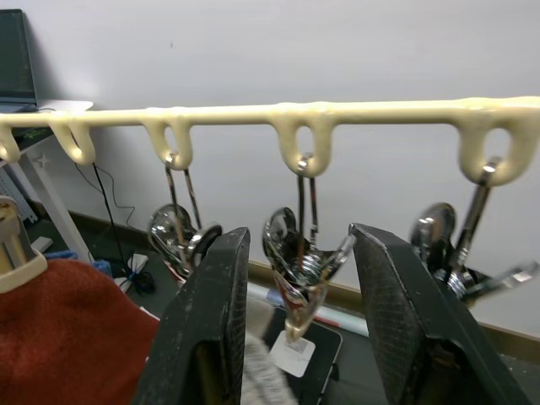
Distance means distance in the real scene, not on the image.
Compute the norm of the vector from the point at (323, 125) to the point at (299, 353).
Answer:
Just about 92.8 cm.
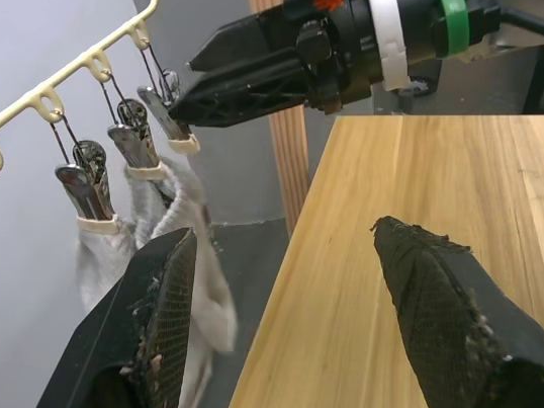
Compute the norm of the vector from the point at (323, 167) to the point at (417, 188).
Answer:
Just about 12.3 cm.
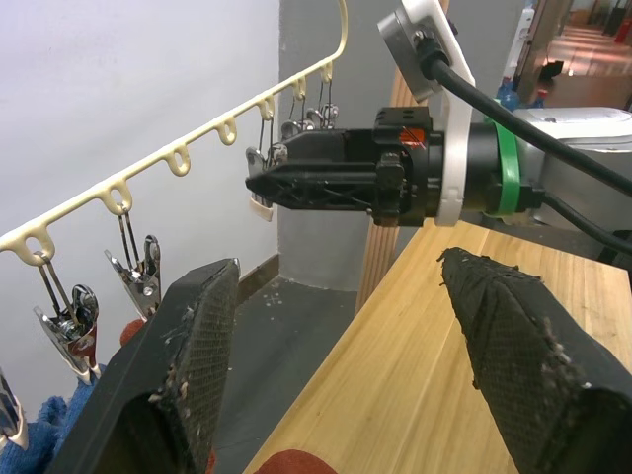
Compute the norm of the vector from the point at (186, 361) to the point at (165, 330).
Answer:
Just about 0.8 cm.
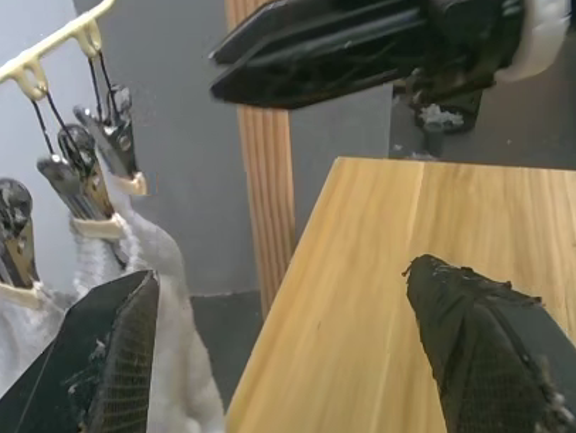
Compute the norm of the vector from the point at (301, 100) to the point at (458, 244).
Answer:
Just about 34.4 cm.
